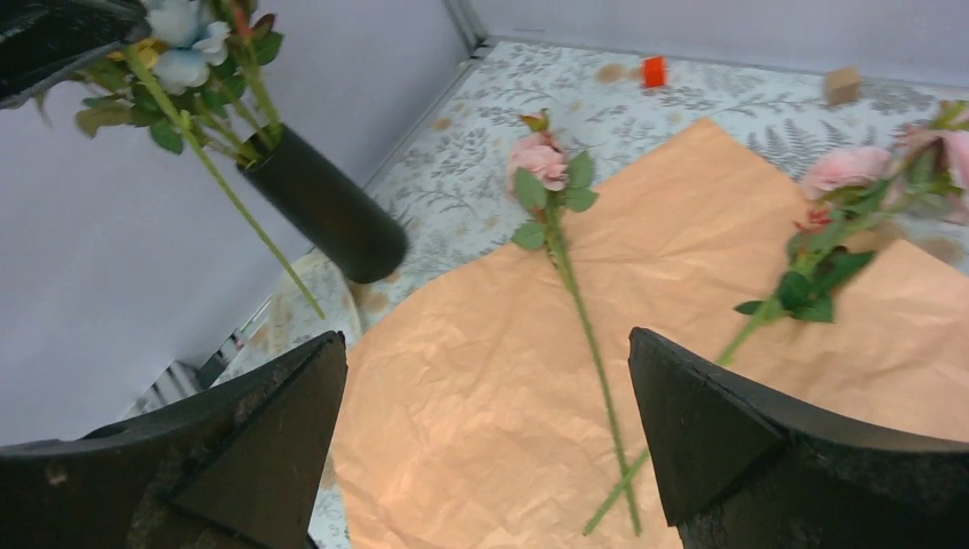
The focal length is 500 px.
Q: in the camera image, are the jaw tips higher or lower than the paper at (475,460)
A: higher
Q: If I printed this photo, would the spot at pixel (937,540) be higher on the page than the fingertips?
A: no
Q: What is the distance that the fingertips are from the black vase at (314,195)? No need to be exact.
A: approximately 0.44 m
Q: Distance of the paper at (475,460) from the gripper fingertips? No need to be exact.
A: approximately 0.35 m
